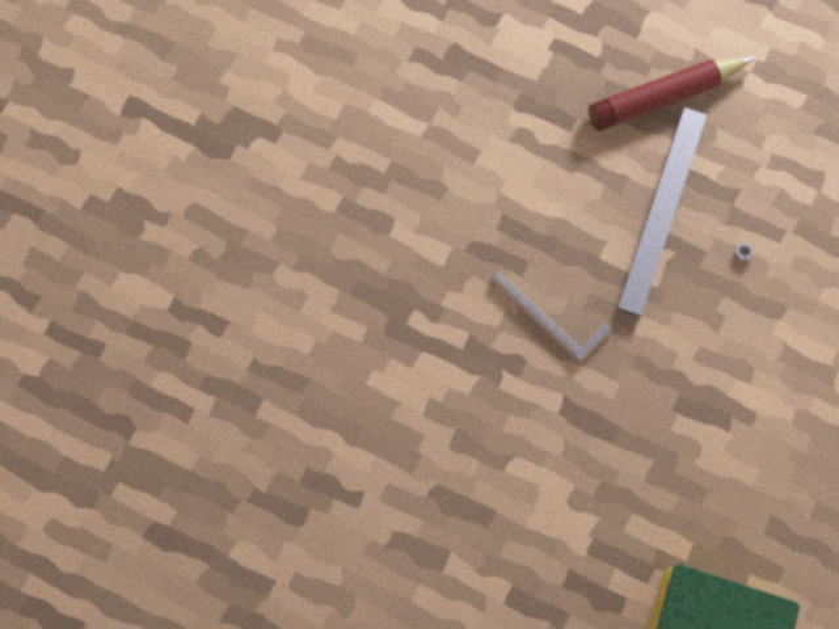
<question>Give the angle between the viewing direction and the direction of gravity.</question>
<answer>16°</answer>
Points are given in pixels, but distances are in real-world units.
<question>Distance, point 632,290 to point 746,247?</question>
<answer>7.5 cm</answer>
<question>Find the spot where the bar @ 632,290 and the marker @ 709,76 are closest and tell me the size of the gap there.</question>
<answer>0.5 cm</answer>
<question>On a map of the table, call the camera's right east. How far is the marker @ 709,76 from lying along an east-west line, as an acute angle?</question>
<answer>22°</answer>
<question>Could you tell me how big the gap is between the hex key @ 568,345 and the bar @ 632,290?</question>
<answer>1.2 cm</answer>
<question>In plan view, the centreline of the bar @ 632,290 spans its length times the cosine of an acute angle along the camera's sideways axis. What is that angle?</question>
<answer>70°</answer>
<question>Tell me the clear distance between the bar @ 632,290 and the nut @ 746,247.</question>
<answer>4.1 cm</answer>
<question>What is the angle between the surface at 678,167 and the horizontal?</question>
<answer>0°</answer>
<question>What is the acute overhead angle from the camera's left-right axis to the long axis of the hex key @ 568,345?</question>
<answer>44°</answer>
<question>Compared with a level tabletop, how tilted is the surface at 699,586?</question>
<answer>0°</answer>
